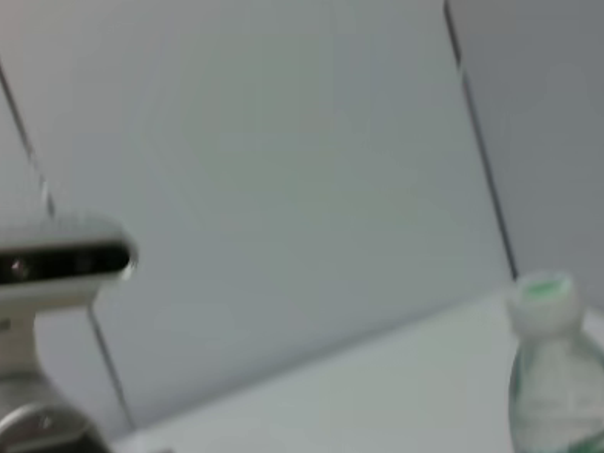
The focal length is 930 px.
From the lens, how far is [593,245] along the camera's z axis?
2.582 feet

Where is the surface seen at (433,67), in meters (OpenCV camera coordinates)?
(0.125, -0.152, 0.880)

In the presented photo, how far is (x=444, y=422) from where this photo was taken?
2.272 feet

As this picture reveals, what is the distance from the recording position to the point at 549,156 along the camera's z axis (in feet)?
2.637

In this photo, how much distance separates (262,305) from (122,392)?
5.81 inches

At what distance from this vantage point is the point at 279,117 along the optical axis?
0.847 metres

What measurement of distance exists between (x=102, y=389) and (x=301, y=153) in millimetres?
279

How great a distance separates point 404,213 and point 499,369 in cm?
20.1

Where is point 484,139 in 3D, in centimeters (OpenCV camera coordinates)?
(17.7, -8.5, 89.9)

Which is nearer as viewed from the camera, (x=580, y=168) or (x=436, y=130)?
(x=580, y=168)

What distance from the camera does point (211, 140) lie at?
32.82 inches

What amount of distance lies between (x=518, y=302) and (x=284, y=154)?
18.62 inches

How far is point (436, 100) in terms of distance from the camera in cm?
88.6

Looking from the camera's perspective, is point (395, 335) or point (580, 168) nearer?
point (580, 168)

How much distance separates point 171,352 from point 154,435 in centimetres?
7.7

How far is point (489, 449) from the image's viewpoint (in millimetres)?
639

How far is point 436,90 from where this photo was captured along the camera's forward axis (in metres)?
0.884

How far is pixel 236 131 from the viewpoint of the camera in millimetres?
838

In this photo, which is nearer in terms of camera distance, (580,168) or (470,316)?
(580,168)

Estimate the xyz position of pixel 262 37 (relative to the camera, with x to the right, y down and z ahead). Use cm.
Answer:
(-3.5, -16.9, 83.1)

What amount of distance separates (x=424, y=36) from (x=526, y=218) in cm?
19.7
